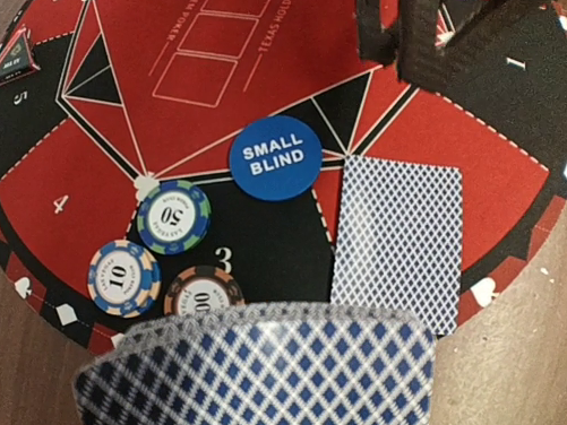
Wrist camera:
line length the fanned deck at [266, 408] to the blue disc at [275, 157]	150mm
the surface at [147, 135] to the surface at [301, 183] straight line	98mm
the fanned deck at [266, 408] z distance from camera	59mm
d_depth(the surface at [195, 8], the surface at [348, 375])	180mm
dist the surface at [195, 8] to the surface at [237, 367]	255mm
depth of the blue disc at [275, 157]	196mm
direct distance the surface at [35, 172]–the surface at [220, 317]	225mm
